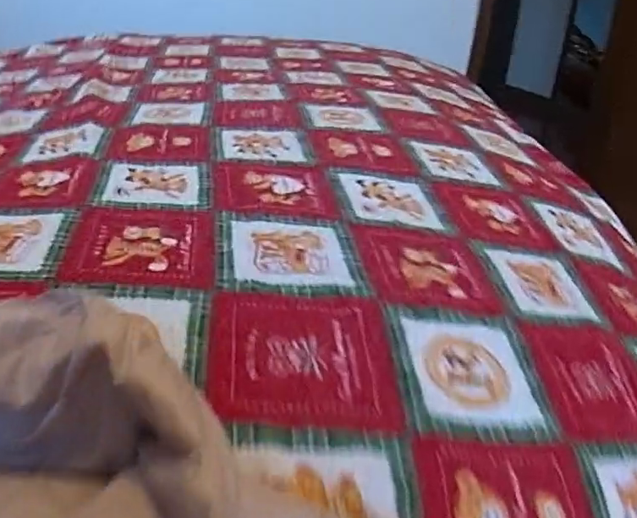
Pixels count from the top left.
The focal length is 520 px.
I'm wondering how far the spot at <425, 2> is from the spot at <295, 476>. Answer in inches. 78.7 inches.
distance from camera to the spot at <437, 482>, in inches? 8.3 inches.
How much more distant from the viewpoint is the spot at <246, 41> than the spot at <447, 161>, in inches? 17.9 inches.
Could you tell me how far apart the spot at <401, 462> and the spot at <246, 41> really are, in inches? 36.8 inches.
